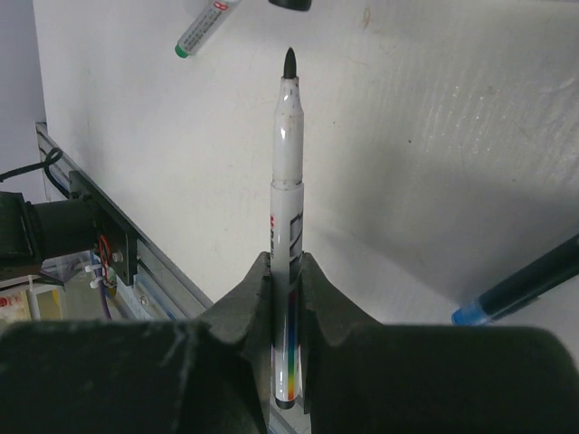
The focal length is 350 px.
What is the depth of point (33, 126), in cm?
59.0
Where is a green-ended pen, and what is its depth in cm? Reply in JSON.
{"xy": [204, 29], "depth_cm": 19.6}
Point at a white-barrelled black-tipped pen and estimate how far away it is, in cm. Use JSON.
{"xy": [288, 154], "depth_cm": 9.4}
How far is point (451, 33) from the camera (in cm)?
11.3
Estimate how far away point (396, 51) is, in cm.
12.7
